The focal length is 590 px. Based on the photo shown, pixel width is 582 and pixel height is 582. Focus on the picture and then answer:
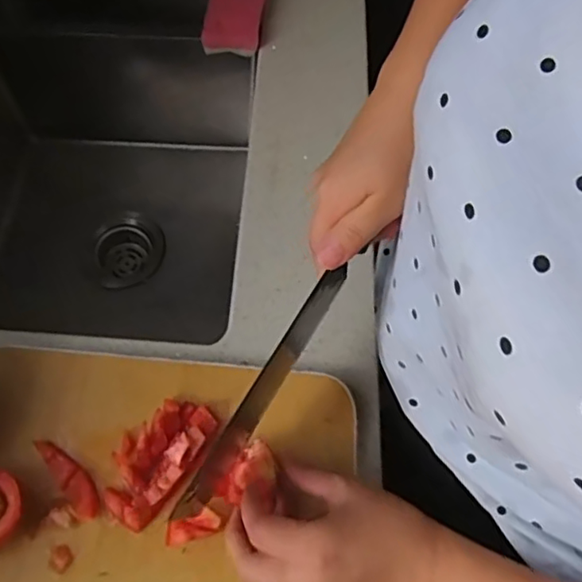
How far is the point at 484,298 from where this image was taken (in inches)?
8.03

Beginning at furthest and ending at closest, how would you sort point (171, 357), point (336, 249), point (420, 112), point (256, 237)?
point (256, 237) → point (171, 357) → point (336, 249) → point (420, 112)

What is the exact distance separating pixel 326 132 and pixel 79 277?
1.251ft

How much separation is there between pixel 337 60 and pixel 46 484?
489 mm

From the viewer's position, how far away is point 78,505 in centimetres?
41.8

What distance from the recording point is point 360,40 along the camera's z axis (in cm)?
63.5

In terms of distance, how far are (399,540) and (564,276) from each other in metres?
0.224

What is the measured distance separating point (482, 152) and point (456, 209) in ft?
0.073

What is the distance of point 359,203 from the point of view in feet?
1.109

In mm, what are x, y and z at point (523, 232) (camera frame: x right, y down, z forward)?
(75, -20, 194)

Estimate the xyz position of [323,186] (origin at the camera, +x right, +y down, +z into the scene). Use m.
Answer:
(0.019, -0.064, 0.345)

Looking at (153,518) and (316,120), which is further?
(316,120)

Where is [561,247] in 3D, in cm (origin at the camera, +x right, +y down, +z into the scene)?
(8.3, -1.5, 18.7)

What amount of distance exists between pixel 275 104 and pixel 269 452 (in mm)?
343

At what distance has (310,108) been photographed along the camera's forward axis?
1.933ft

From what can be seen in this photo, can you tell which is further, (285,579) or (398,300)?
(285,579)

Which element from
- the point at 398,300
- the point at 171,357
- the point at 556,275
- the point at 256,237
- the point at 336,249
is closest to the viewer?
the point at 556,275

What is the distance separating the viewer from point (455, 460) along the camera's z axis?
0.363 meters

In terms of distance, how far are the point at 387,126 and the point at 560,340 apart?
0.180 metres

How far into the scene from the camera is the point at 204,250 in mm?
774

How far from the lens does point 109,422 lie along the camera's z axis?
450 mm

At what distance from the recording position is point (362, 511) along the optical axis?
0.371m

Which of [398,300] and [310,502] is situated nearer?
[398,300]
